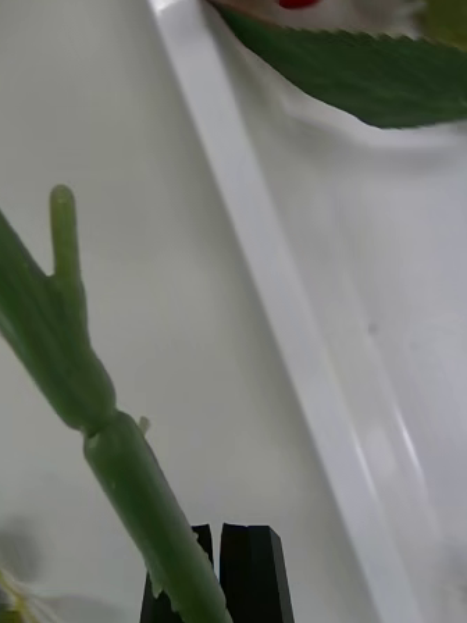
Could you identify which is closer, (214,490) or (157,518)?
(157,518)

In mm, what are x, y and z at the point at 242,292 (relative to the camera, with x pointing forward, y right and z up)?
(190, 3, 7)

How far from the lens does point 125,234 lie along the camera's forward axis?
0.20 m

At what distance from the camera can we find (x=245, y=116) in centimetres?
16.9

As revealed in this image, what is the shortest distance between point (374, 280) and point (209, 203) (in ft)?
0.20

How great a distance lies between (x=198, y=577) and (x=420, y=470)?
0.13 metres

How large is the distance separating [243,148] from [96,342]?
0.10m

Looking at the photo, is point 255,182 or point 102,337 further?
point 102,337

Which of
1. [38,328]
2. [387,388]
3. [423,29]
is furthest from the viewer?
[387,388]

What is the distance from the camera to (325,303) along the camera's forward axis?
18.1 centimetres

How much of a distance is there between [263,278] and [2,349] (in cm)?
12.8

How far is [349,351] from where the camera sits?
0.18 m

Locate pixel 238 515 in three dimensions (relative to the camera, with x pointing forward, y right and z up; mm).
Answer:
(224, 2, -81)

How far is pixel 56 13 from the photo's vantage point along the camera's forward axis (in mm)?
177

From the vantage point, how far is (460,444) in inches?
7.13

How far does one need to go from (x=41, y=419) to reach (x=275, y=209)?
0.15 metres

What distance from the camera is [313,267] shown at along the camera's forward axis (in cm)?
17.8

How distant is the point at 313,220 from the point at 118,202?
0.07m

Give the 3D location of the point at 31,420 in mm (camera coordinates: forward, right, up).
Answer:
(247, -92, -49)

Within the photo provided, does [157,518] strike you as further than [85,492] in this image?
No

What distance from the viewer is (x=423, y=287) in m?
0.17

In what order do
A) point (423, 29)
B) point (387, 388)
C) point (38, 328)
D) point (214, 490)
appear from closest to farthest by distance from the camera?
point (38, 328) → point (423, 29) → point (387, 388) → point (214, 490)

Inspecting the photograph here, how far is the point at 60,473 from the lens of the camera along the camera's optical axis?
252 millimetres
